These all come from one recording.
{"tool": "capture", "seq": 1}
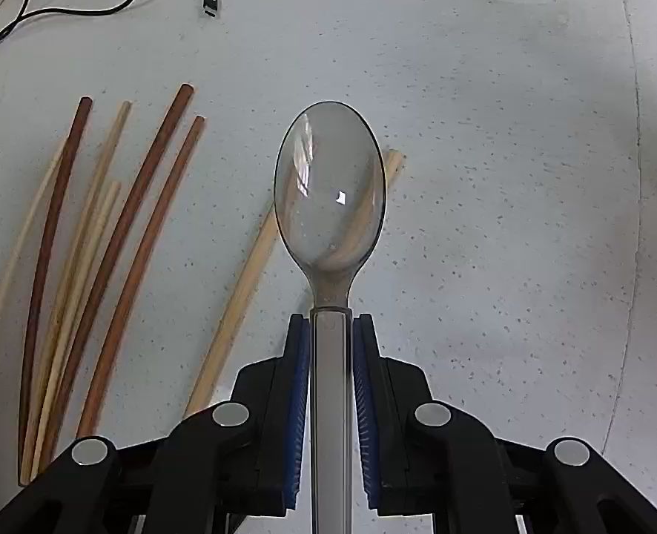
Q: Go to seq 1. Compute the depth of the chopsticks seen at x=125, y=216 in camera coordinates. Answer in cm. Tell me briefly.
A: Somewhere near 22.7 centimetres.
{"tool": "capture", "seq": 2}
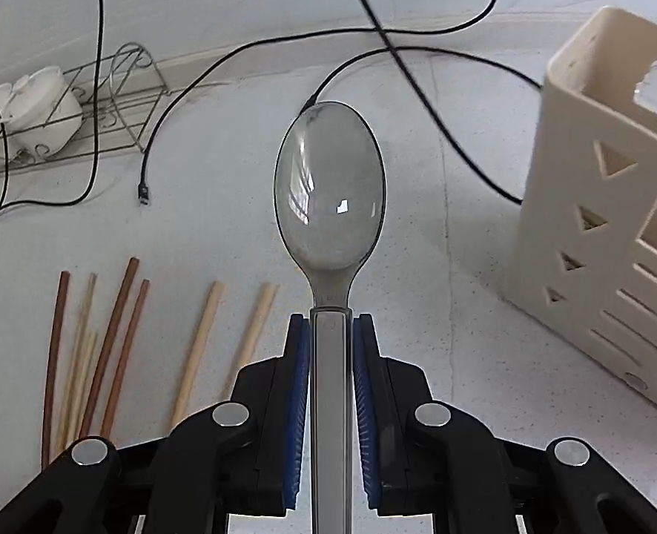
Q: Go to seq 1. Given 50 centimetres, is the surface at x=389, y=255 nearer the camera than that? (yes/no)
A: yes
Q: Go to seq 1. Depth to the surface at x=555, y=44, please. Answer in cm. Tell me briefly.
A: Roughly 20.7 centimetres.
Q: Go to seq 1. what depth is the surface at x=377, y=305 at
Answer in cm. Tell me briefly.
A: 19.3 centimetres from the camera.
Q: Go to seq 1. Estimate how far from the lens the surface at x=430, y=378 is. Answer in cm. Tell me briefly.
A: Roughly 18.1 centimetres from the viewpoint.
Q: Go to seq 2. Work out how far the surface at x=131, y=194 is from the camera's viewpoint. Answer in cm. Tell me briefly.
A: Roughly 41.4 centimetres.
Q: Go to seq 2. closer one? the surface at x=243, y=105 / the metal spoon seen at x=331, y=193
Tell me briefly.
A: The metal spoon seen at x=331, y=193, it seems.
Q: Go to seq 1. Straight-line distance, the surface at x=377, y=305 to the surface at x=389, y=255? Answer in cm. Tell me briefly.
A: Around 2.3 centimetres, point to point.
